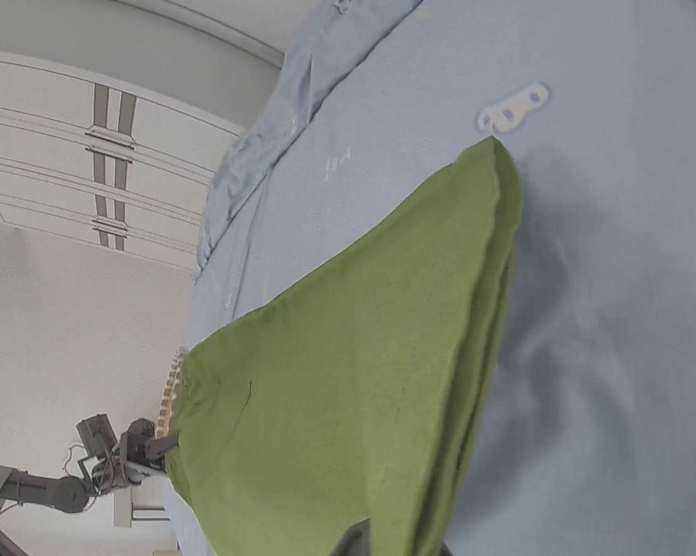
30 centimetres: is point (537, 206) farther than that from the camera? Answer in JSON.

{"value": false}

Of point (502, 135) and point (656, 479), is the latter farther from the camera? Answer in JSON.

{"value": false}

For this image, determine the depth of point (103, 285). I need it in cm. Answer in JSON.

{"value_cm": 246.6}

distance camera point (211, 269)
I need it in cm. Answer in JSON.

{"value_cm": 103.3}

